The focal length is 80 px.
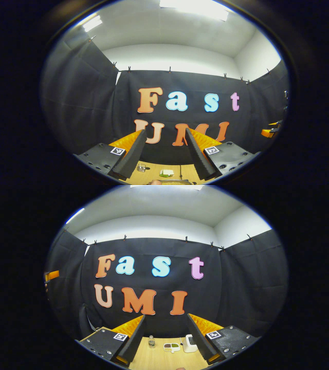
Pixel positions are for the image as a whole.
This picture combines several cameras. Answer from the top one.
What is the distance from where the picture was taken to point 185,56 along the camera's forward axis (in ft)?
4.13

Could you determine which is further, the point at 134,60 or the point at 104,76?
the point at 134,60

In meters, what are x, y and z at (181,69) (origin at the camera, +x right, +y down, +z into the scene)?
(0.183, -0.311, 0.871)

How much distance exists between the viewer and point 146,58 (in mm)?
1241

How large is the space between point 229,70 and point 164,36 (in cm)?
153.0

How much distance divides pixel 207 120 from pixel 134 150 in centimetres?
77.7

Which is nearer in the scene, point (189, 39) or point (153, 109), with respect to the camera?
point (153, 109)

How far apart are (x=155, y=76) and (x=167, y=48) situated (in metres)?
0.91

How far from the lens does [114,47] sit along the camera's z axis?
1400 millimetres

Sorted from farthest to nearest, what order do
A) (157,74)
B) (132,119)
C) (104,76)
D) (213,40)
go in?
(213,40), (157,74), (132,119), (104,76)

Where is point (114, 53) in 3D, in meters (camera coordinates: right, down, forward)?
(-1.097, -0.987, 1.303)

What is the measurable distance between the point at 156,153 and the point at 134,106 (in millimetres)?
598

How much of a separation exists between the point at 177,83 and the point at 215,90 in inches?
16.82

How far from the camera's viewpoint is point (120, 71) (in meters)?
0.86

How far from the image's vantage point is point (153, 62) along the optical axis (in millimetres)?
1203

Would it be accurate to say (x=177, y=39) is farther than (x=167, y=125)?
Yes

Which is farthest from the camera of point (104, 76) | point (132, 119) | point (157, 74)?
point (157, 74)

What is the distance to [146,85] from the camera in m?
0.82

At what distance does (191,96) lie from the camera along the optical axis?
755 millimetres

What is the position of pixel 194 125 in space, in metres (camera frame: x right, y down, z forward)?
(0.263, 0.320, 0.659)

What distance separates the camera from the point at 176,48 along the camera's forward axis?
4.324ft

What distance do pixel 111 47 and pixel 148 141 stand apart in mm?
2278

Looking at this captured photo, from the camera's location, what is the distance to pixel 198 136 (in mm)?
100
